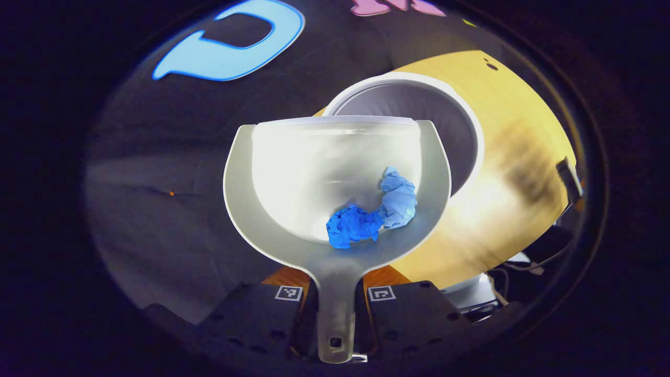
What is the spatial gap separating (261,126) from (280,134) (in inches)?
0.93

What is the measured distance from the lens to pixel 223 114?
181 millimetres

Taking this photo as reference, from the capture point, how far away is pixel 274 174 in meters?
0.151

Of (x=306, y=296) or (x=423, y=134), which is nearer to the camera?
(x=306, y=296)

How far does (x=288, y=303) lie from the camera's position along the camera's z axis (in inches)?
2.40

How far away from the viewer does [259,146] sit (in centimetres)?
15.0

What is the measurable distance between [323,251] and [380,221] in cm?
5.5

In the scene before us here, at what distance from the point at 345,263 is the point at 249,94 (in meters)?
0.254

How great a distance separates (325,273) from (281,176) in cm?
10.3

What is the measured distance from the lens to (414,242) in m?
0.112

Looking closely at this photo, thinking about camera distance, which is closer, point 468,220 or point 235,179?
point 235,179

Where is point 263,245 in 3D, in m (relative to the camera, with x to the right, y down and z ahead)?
(-0.053, 0.046, 0.111)

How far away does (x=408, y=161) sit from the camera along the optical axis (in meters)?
0.149

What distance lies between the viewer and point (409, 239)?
0.391ft

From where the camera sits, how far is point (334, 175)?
5.93 inches

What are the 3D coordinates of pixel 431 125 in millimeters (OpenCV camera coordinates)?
(94, -73, 131)

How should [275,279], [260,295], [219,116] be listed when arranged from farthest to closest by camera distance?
[219,116] > [275,279] > [260,295]

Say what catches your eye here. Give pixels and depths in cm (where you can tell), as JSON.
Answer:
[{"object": "grey dustpan", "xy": [293, 188], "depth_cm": 15.1}, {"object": "white garbage bin", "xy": [460, 131]}]
